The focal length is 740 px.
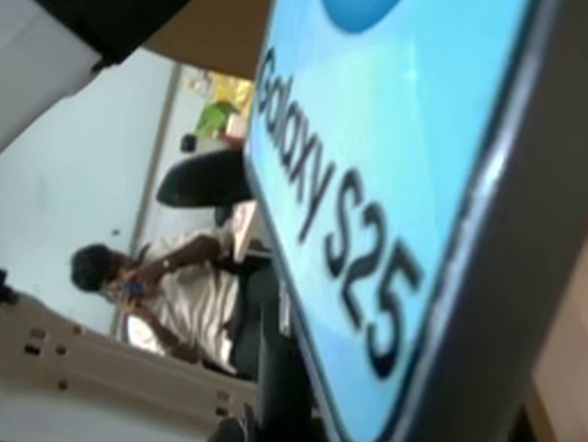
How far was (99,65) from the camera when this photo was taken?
0.243 m

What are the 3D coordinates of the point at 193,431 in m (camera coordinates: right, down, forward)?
(-0.054, 0.111, 0.399)

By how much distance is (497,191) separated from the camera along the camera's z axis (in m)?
0.039

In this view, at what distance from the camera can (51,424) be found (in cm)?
37.6

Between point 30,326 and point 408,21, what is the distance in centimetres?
35.8

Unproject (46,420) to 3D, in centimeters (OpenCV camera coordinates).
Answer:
(-12.4, 9.9, 37.4)

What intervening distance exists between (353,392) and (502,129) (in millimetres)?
22

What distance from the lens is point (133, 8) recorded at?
0.735 feet

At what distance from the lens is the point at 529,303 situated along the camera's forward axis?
42 millimetres

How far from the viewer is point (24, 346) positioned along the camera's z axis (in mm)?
366

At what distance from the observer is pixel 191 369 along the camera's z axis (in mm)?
423

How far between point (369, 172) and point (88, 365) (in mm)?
355

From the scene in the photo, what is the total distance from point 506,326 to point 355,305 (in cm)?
1.3

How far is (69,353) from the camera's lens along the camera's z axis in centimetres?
38.0

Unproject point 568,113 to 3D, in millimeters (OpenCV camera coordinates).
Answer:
(14, -5, 38)

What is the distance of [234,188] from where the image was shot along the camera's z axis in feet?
5.066

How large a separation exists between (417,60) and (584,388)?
1.533ft
